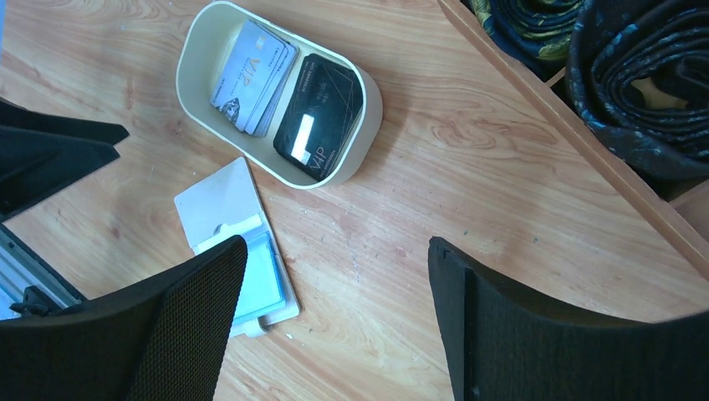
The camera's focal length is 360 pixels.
Need depth of point column 547, row 253 from the camera. Report lengths in inches. Digits only.
Answer:
9
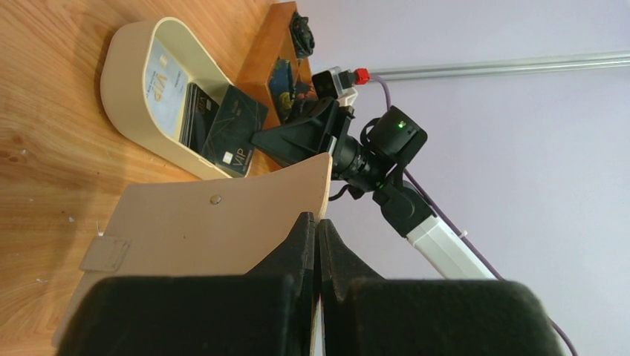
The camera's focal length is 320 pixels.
Need depth of point column 329, row 167 from the camera. Report lengths in inches. Digits only.
Answer:
7
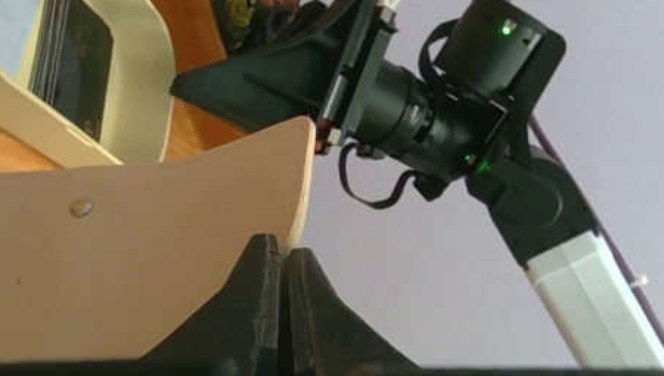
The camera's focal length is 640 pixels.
Need depth of point column 341, row 74 from the camera. Report lengths in inches. Digits only.
Answer:
15
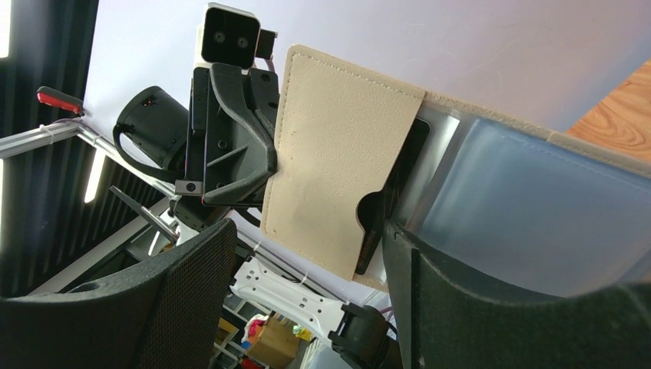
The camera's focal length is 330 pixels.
Need depth of point column 70, row 64 from the camera. Report lengths in inches. Digits only.
Answer:
86
